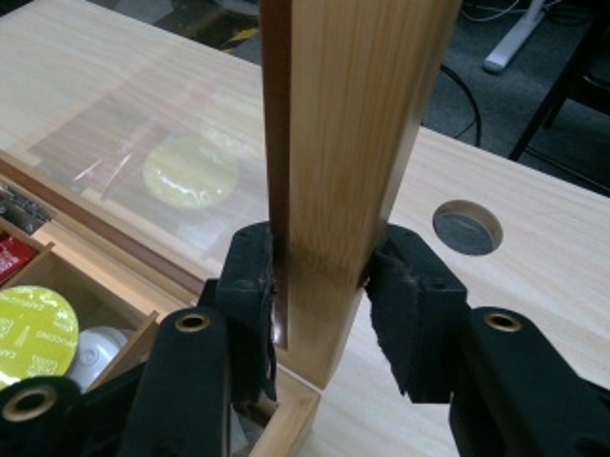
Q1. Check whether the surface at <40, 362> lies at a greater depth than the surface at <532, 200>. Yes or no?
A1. No

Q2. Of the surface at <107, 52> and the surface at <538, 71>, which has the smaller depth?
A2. surface at <107, 52>

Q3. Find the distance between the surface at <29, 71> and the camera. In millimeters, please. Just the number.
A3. 400

